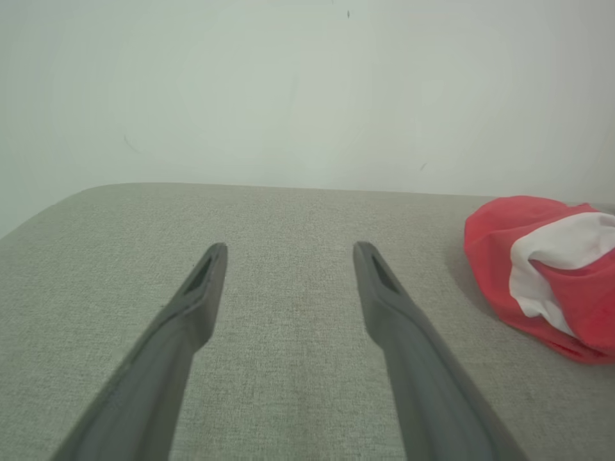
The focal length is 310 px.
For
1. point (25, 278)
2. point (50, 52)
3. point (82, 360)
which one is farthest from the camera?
point (50, 52)

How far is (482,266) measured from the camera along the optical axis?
0.266 metres

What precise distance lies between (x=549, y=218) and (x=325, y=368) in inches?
8.36

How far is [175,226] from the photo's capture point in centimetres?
35.1

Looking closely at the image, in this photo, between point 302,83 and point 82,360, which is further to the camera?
point 302,83

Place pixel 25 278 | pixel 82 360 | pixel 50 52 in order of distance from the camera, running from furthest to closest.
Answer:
1. pixel 50 52
2. pixel 25 278
3. pixel 82 360

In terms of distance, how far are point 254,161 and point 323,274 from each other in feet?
1.353

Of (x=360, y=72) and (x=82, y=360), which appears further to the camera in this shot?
(x=360, y=72)

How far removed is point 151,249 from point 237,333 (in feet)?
0.481

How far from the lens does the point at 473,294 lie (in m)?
0.282

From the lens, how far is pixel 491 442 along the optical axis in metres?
0.053

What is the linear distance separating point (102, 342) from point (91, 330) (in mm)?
16

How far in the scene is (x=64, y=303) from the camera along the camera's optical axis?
24.0cm

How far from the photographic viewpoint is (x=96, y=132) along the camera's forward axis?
1.914 ft

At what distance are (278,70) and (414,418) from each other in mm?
603

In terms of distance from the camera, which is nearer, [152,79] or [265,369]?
[265,369]

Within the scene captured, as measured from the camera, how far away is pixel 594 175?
2.270 feet

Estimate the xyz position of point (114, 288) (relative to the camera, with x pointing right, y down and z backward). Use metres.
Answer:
(-0.169, 0.051, -0.257)

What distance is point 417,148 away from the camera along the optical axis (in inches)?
25.41

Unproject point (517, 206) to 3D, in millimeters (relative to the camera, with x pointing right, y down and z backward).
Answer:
(189, -22, -288)

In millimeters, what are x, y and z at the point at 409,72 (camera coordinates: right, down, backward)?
(185, -287, -580)

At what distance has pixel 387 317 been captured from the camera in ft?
0.285

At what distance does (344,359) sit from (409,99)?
21.21 inches
